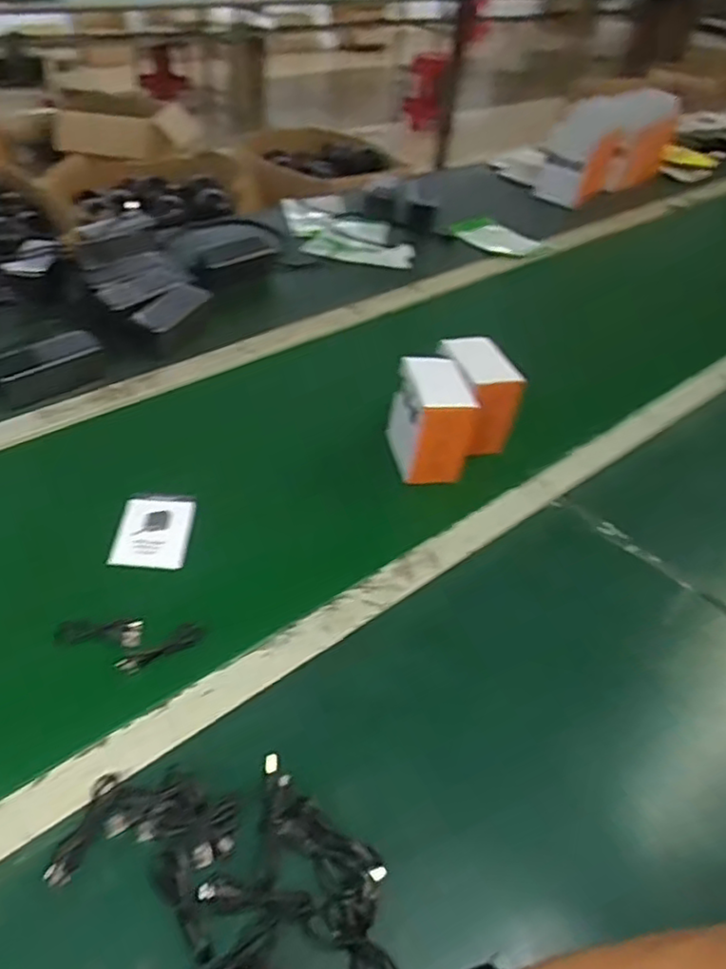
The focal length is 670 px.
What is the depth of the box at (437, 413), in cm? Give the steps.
Edge pixels: (431, 356), (431, 484)
Real size ≈ 15.4 cm
Size in pixels = 484 - 356 = 128 px
Distance from the camera = focal length × real size / size in pixels = 670 × 15.4 / 128 = 80.6 cm
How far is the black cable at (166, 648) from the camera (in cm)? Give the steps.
Edge pixels: (116, 669), (203, 629)
Real size ≈ 8.6 cm
Size in pixels = √((203 - 116)² + (669 - 629)²) = 96 px
Distance from the camera = focal length × real size / size in pixels = 670 × 8.6 / 96 = 60.0 cm
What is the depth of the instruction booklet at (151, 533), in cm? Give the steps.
Edge pixels: (107, 564), (195, 501)
Real size ≈ 11.7 cm
Size in pixels = √((195 - 107)² + (564 - 501)²) = 108 px
Distance from the camera = focal length × real size / size in pixels = 670 × 11.7 / 108 = 72.6 cm
